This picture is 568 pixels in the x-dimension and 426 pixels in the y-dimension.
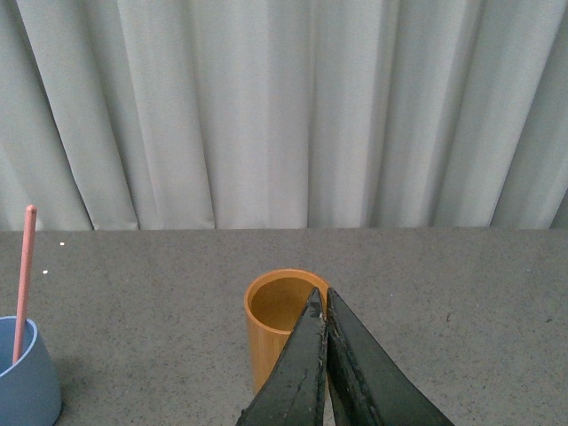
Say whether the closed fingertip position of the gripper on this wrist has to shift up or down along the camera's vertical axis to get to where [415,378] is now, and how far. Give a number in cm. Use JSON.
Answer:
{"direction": "down", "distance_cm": 15.4}

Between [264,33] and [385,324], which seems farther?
[264,33]

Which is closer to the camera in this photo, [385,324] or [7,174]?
[385,324]

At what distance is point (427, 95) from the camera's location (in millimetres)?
564

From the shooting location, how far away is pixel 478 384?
37.6 centimetres

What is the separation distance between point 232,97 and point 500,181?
48.5 cm

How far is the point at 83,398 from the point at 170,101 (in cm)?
39.5

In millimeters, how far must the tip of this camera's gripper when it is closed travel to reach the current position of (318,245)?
502

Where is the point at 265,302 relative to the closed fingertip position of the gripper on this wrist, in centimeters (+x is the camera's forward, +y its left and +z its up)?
(24.7, 2.6, -6.1)

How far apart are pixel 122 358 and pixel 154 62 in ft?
1.28

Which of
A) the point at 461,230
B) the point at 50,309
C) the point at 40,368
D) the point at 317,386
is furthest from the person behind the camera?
the point at 461,230

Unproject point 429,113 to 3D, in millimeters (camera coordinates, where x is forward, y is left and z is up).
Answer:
(573, -237, 170)

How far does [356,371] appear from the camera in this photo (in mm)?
68

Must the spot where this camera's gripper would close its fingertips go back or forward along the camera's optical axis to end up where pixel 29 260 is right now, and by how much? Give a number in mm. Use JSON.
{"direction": "forward", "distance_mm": 192}

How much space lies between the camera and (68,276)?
532mm

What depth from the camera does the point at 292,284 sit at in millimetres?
348

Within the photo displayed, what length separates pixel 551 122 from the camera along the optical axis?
0.59 meters

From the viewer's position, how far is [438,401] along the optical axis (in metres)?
0.36

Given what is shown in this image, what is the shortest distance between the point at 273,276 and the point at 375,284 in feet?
0.75

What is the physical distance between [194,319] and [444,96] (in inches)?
19.52

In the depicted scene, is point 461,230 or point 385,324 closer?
point 385,324

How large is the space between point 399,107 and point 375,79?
8.7cm

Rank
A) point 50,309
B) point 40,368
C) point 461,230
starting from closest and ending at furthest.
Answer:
point 40,368, point 50,309, point 461,230

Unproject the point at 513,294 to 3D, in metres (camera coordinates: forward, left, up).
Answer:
(0.496, -0.324, -0.109)

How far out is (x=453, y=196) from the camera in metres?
0.68

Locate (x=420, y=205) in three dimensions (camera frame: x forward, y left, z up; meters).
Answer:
(0.650, -0.250, 0.022)

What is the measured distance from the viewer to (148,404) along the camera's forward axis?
0.36 metres
